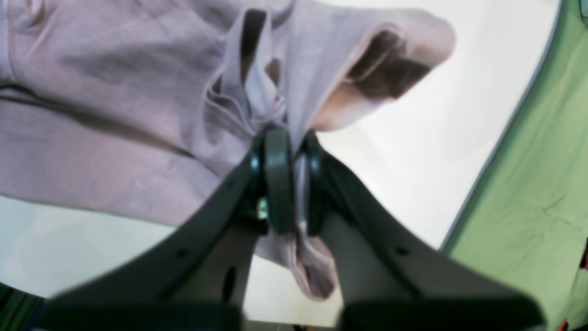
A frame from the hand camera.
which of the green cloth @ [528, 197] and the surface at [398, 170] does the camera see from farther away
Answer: green cloth @ [528, 197]
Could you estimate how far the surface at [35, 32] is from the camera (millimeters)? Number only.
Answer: 120
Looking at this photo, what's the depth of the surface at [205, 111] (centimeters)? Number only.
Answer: 14.8
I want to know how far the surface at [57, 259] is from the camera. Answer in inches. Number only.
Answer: 6.3
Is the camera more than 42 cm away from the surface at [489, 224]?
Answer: nope
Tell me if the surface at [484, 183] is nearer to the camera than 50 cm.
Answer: yep
